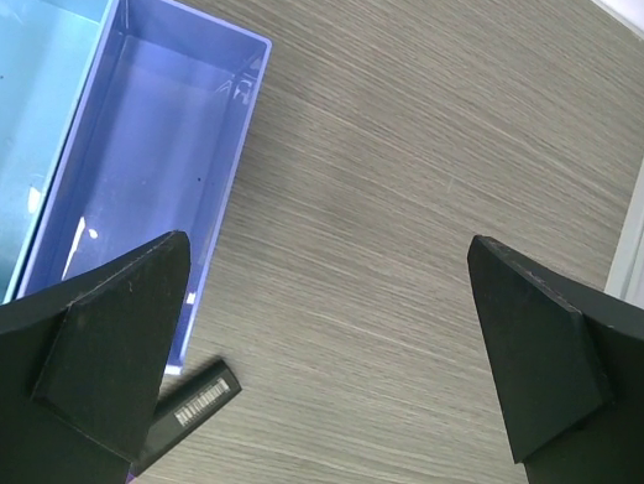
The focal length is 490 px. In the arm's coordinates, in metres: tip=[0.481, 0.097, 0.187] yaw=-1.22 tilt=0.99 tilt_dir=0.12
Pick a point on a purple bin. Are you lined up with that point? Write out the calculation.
Purple bin: at (148, 156)
Going straight down, the gripper lands at: (240, 233)
Gap right in the picture ≈ -0.056 m
Gap up in the picture ≈ 0.045 m
Picture right, in the arm's axes = (cos(yaw), sin(yaw)) = (cos(-1.22), sin(-1.22)) = (0.344, -0.939)
Picture up, in the arm's axes = (-sin(yaw), cos(yaw)) = (0.939, 0.344)
Move = gap right × picture right + gap up × picture up = -0.056 × (0.344, -0.939) + 0.045 × (0.939, 0.344) = (0.023, 0.068) m
Target = tip + move = (0.481, 0.097) + (0.023, 0.068) = (0.504, 0.165) m
Distance to move = √(0.023² + 0.068²) = 0.072 m
Lined up (within 0.02 m)? 0.072 ≥ 0.02, so no
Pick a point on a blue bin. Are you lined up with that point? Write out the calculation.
Blue bin: at (0, 100)
Going straight down, the gripper lands at: (240, 233)
Gap right in the picture ≈ -0.133 m
Gap up in the picture ≈ 0.071 m
Picture right, in the arm's axes = (cos(yaw), sin(yaw)) = (cos(-1.22), sin(-1.22)) = (0.344, -0.939)
Picture up, in the arm's axes = (-sin(yaw), cos(yaw)) = (0.939, 0.344)
Move = gap right × picture right + gap up × picture up = -0.133 × (0.344, -0.939) + 0.071 × (0.939, 0.344) = (0.021, 0.149) m
Target = tip + move = (0.481, 0.097) + (0.021, 0.149) = (0.502, 0.246) m
Distance to move = √(0.021² + 0.149²) = 0.150 m
Lined up (within 0.02 m)? 0.150 ≥ 0.02, so no
